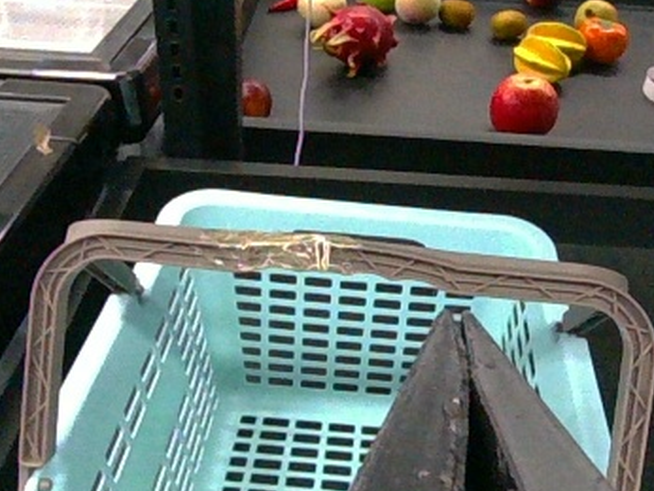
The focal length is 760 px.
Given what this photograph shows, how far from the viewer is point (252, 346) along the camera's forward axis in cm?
65.7

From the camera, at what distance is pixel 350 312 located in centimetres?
63.8

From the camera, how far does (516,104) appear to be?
1038 mm

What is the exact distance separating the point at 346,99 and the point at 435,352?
107.6 cm

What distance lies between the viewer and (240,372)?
2.190ft

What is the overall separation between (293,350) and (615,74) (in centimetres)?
88.5

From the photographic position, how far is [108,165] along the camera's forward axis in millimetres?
820

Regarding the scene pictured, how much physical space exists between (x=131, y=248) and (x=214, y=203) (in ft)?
0.74

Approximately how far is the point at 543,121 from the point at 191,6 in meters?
0.53

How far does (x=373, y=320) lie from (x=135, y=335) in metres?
0.23

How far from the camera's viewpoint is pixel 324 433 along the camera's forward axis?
0.65 meters

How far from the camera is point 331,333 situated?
0.65m

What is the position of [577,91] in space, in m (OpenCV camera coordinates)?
(0.410, -0.252, 1.197)

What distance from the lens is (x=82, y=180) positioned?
0.75 meters

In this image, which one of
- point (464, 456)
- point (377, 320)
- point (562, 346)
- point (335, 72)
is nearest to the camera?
point (464, 456)

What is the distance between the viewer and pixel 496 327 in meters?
0.61

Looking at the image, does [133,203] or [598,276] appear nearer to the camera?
[598,276]

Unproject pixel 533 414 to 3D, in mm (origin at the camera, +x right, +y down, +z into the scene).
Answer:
(21, 17, 77)

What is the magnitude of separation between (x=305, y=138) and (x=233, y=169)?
129mm

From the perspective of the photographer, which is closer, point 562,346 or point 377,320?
point 562,346

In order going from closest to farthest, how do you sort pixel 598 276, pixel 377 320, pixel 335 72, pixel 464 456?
1. pixel 464 456
2. pixel 598 276
3. pixel 377 320
4. pixel 335 72

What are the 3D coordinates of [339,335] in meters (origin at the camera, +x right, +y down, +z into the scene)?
(0.011, 0.075, 0.649)
